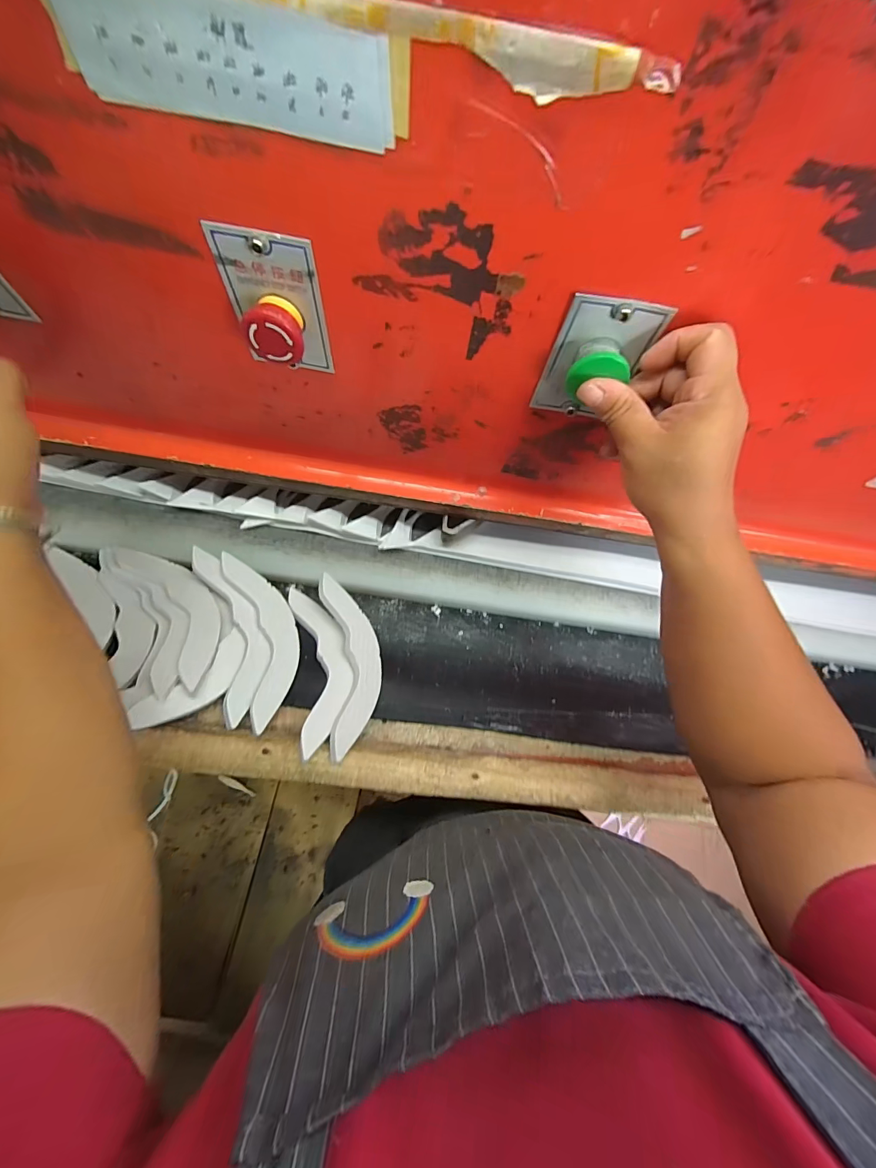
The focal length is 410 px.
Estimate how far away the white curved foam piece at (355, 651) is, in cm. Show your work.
Edge pixels: (327, 574), (339, 763)
Actual size ≈ 20.3 cm
Size in pixels = √((339 − 327)² + (763 − 574)²) = 189 px
Depth = focal length × actual size / size in pixels = 410 × 20.3 / 189 = 44.0 cm
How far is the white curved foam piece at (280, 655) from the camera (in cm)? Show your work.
Edge pixels: (226, 553), (261, 733)
Actual size ≈ 20.0 cm
Size in pixels = √((261 − 226)² + (733 − 553)²) = 183 px
Depth = focal length × actual size / size in pixels = 410 × 20.0 / 183 = 44.8 cm
